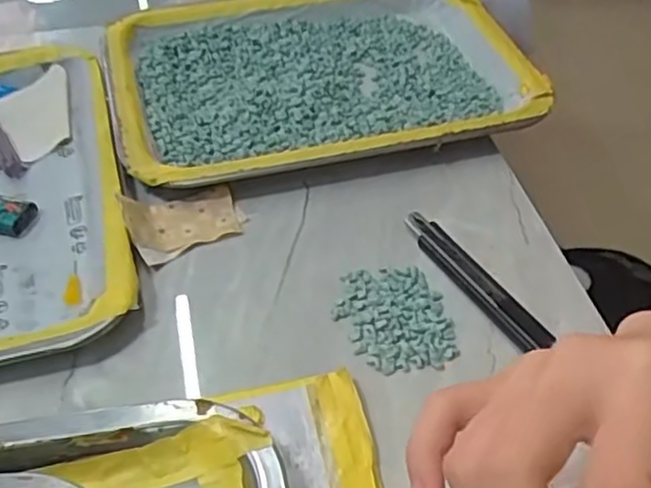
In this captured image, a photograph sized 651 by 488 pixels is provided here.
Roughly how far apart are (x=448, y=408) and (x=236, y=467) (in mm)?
98

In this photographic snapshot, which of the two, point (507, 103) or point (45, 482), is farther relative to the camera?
point (507, 103)

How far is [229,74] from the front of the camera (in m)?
0.513

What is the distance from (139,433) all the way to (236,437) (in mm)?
40

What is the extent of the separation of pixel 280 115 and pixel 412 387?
0.210 meters

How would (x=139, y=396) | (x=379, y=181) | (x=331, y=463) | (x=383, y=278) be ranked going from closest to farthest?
(x=331, y=463) < (x=139, y=396) < (x=383, y=278) < (x=379, y=181)

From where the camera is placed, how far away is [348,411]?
0.996 feet

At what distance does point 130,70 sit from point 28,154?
9.0 centimetres

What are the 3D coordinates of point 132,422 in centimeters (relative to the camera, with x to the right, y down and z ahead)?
(-7.8, 7.2, 28.3)

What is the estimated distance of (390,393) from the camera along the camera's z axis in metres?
0.318

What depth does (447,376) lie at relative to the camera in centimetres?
32.6

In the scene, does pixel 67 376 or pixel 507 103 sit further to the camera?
pixel 507 103

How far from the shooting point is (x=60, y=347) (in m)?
0.320

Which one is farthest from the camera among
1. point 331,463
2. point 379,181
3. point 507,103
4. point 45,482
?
point 507,103

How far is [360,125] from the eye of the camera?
458 millimetres

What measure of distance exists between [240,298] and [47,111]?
209mm

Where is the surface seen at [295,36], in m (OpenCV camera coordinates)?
(-0.022, -0.152, 0.543)

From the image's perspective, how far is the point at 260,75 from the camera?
1.664 ft

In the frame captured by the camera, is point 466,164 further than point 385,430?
Yes

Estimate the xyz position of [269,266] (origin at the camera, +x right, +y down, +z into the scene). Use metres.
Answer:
(-0.030, 0.012, 0.380)

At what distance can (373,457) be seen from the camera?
29.0 cm

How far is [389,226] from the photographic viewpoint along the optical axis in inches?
15.65

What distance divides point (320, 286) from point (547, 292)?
11.4 centimetres
